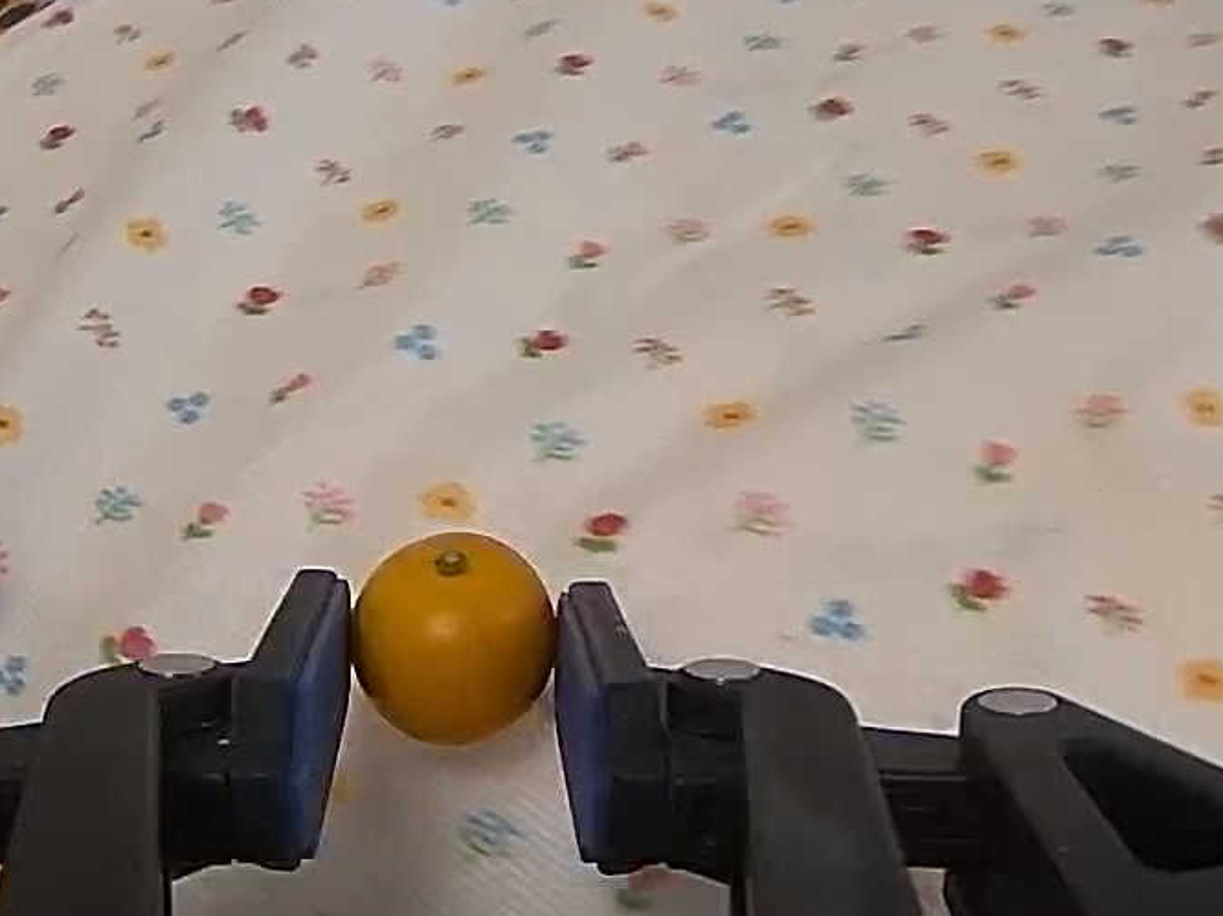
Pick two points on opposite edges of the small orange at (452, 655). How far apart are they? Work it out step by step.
Real size ≈ 2.2 cm
Opposite edges: (452, 533), (452, 744)
Apparent size = 744 − 533 = 211 px
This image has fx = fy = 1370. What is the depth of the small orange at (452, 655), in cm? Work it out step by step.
Depth = focal length × real size ÷ apparent size = 1370 × 2.2 ÷ 211 = 14.3 cm
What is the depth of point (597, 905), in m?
0.156
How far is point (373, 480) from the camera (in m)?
0.213
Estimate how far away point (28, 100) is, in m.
0.313
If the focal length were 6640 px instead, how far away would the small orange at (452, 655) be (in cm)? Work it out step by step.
Depth = focal length × real size ÷ apparent size = 6640 × 2.2 ÷ 211 = 69.2 cm
